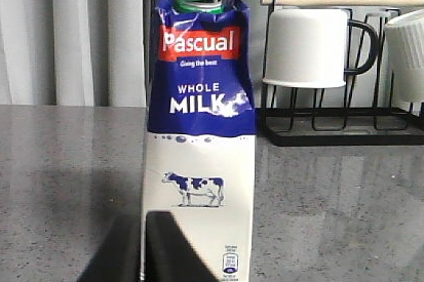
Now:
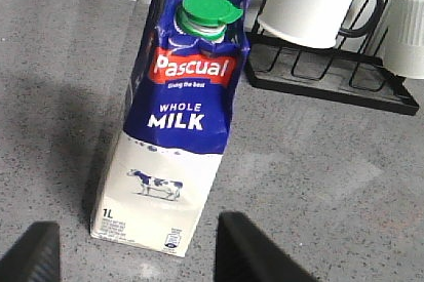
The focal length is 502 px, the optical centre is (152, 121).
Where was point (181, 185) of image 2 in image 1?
[221, 181]
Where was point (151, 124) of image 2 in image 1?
[173, 109]
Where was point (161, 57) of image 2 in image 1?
[167, 35]
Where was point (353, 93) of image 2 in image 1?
[379, 134]
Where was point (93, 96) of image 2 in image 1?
[119, 174]
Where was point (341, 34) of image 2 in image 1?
[348, 73]
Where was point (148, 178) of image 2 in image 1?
[185, 181]
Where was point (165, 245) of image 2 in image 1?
[224, 271]
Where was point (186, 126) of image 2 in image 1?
[209, 109]
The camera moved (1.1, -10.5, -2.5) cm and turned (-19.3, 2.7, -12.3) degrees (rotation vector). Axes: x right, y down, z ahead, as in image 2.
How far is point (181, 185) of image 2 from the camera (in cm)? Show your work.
Match in image 1: (221, 181)
Lens distortion: small
With the camera's turn undone = (221, 181) rotated by (19.3, -2.7, 12.3) degrees = (202, 22)
Disparity in y = 22 - 185 = -163 px
Pixels from centre = 22 - 121 = -99 px
Depth = (focal length · move down - pixels from centre · move ahead) / disparity = (502 · (-10.5) - (-99) · (-2.5)) / (-163) = (-5271 - 247.5) / (-163) = -5518.5 / (-163) = 33.9 cm
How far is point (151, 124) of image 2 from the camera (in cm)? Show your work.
Match in image 1: (173, 109)
Lens distortion: small
With the camera's turn undone = (173, 109) rotated by (19.3, -2.7, 12.3) degrees = (171, -64)
Disparity in y = -64 - 124 = -188 px
Pixels from centre = -64 - 121 = -185 px
Depth = (focal length · move down - pixels from centre · move ahead) / disparity = (502 · (-10.5) - (-185) · (-2.5)) / (-188) = (-5271 - 462.5) / (-188) = -5733.5 / (-188) = 30.5 cm
